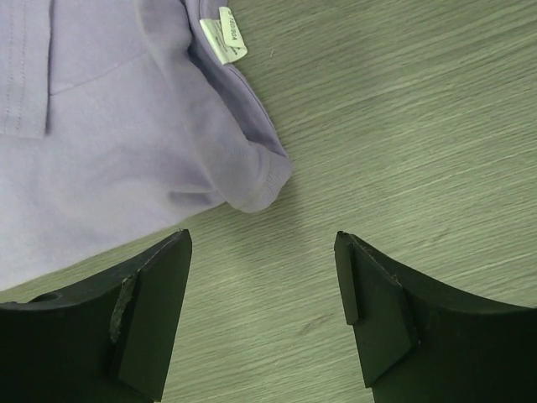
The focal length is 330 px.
[request] Would the lavender cloth at 131,133 be too far away for the gripper fingertips to reach if they can move at most 7 cm in a straight line?
[reply] Yes.
[request] If the white label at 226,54 were slid to the lavender cloth at 131,133, which way would it move in the image, down or up?
[reply] Down.
[request] Which way along the image's horizontal axis does the white label need to go to meet the lavender cloth at 131,133? Reply with left or right.
[reply] Left.
